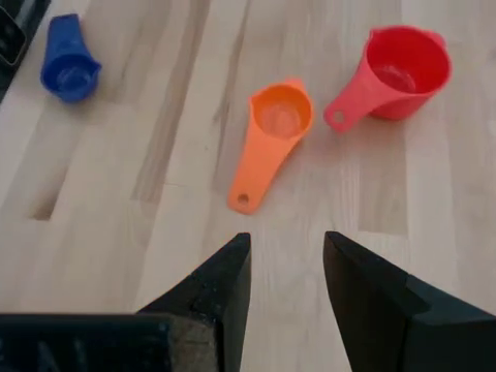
Pushing the red cup at (399, 67) over toward the orange cup at (273, 130): left or right, camera view?
Answer:
left
After a quarter turn clockwise of the image, which of the red cup at (399, 67) or the orange cup at (273, 130) lies closer to the right edge?
Answer:
the red cup
If the robot turns its camera a little to the left, does the red cup at (399, 67) move toward the middle of the view?
Answer:
no
